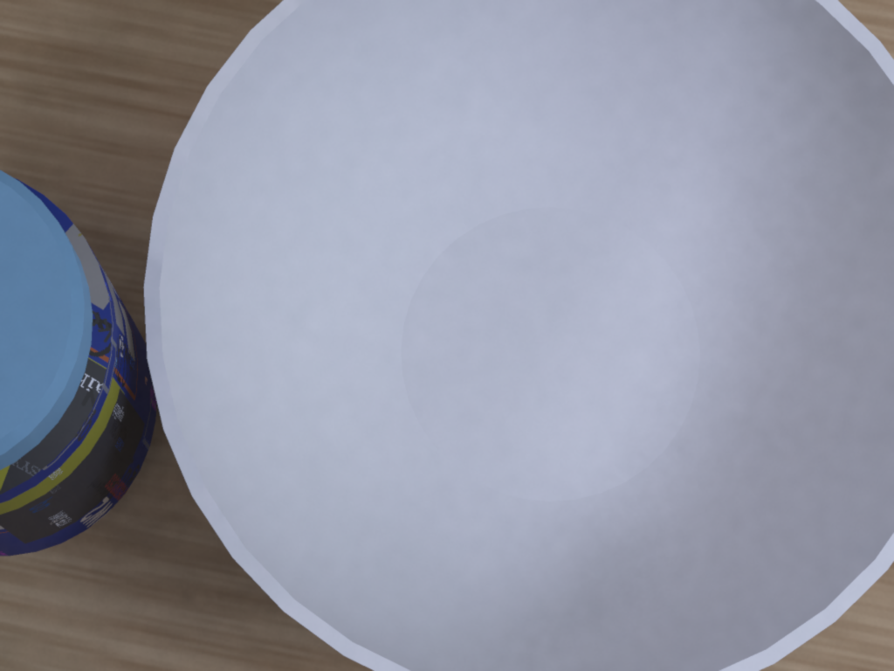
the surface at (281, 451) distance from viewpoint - 54.0 centimetres
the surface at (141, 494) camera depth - 56.2 centimetres
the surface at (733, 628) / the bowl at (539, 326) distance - 8.4 centimetres
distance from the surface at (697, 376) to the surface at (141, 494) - 12.1 centimetres
